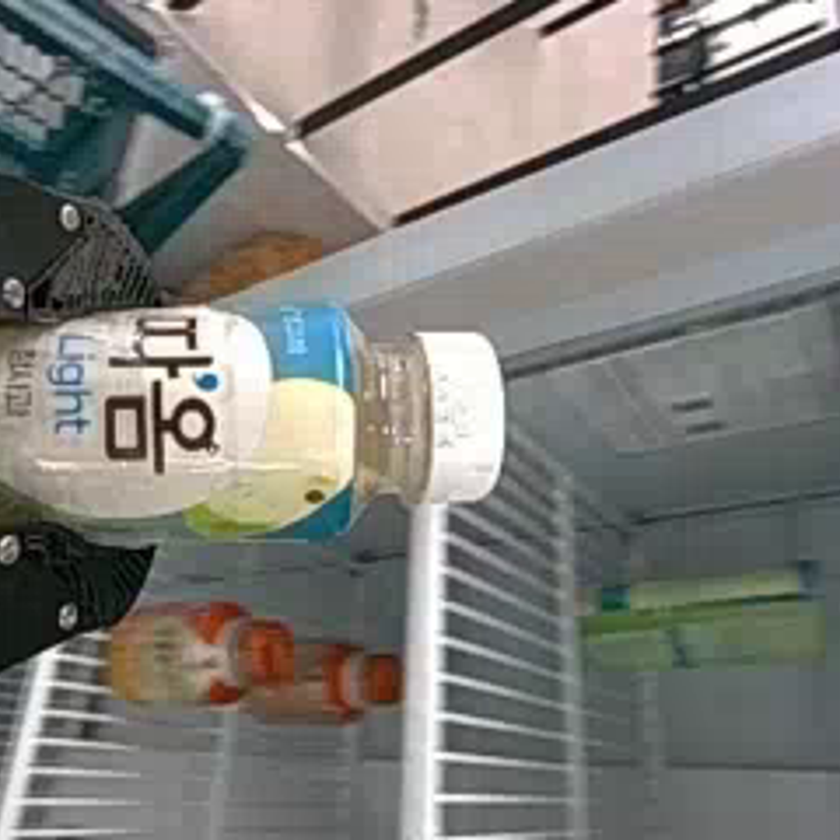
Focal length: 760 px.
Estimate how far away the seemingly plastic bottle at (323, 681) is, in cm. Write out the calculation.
Actual size ≈ 6.3 cm
Endpoints: (323, 642), (323, 722)
Size in the image = 722 − 642 = 80 px
Depth = focal length × actual size / size in the image = 760 × 6.3 / 80 = 59.9 cm
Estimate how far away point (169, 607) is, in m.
0.497
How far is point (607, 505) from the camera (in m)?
0.603
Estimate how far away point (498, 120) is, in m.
2.177
